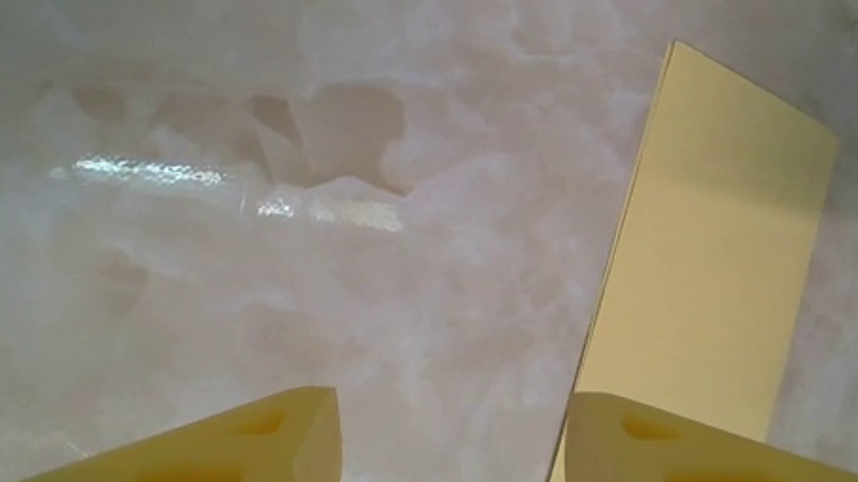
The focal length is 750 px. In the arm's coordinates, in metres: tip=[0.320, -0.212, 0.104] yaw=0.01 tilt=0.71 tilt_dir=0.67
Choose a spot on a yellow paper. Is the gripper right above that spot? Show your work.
Yellow paper: at (690, 335)
Spot straight below the gripper: (229, 286)
Error right in the picture ≈ 0.154 m
Error up in the picture ≈ -0.034 m
Picture right, in the arm's axes = (cos(yaw), sin(yaw)) = (cos(0.01), sin(0.01)) = (1.000, 0.010)
Picture up, in the arm's axes = (-sin(yaw), cos(yaw)) = (-0.010, 1.000)
Move = error right × picture right + error up × picture up = 0.154 × (1.000, 0.010) + (-0.034) × (-0.010, 1.000) = (0.154, -0.032) m
New position = tip + move = (0.320, -0.212) + (0.154, -0.032) = (0.474, -0.244) m
Length of the move = √(0.154² + (-0.032)²) = 0.157 m
Lined up (within 0.02 m)? 0.157 ≥ 0.02, so no
